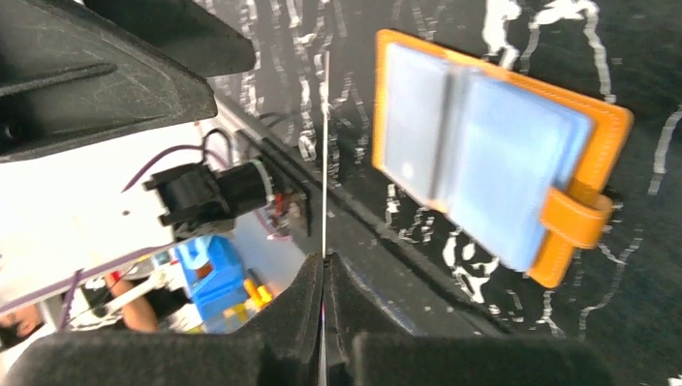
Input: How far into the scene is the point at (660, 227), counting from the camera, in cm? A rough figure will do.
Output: Roughly 18 cm from the viewpoint.
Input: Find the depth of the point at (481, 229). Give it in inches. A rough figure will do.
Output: 10 in.
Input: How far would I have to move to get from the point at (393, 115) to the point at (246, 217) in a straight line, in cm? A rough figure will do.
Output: Straight line: 51 cm.
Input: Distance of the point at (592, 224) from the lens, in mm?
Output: The camera is 187 mm from the point at (592, 224).
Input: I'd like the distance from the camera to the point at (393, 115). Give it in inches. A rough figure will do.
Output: Estimated at 11 in.
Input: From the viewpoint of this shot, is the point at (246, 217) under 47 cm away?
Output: No
